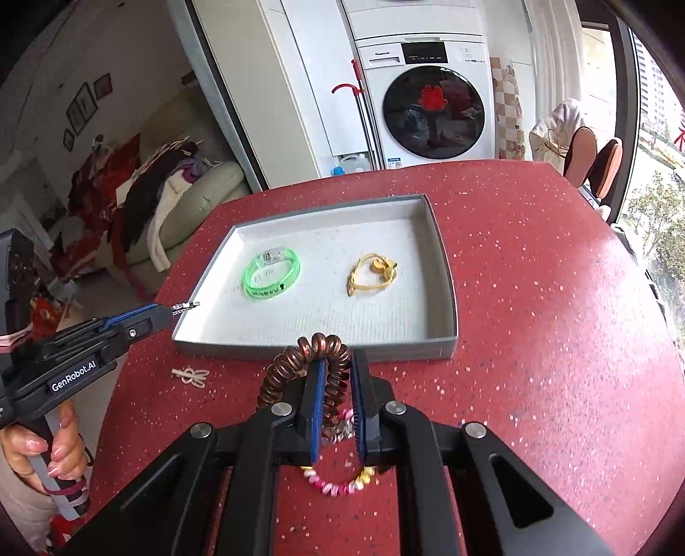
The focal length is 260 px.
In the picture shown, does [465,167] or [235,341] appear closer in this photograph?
[235,341]

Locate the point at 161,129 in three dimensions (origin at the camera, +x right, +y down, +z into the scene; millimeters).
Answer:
(-1112, -1040, 1170)

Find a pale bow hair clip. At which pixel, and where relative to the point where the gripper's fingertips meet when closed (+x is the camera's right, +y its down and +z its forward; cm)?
[191, 377], offset (-16.4, 6.0, 12.6)

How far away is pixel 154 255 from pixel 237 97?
0.761 metres

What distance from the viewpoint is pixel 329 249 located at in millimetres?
332

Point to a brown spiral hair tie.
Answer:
[317,346]

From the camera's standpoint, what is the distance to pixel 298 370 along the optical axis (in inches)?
4.56

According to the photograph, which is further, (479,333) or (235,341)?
(235,341)

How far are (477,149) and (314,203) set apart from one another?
3.662 feet

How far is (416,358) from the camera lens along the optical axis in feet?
0.669

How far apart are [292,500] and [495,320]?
0.234m

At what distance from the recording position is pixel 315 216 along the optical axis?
355mm

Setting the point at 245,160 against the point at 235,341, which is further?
the point at 245,160

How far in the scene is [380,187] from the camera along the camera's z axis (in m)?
0.416

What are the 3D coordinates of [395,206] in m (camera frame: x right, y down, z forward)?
(0.079, -0.111, 0.326)

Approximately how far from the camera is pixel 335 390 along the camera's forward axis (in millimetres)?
116

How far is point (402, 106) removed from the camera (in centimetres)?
96.4

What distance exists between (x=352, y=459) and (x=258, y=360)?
0.438 feet

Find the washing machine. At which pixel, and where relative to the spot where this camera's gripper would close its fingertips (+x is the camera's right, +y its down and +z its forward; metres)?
(433, 111), offset (0.451, -0.872, 0.819)

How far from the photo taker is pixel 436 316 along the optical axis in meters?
0.229

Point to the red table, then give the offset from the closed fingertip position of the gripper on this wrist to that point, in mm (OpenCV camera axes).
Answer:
[535, 300], offset (201, -28, 80)
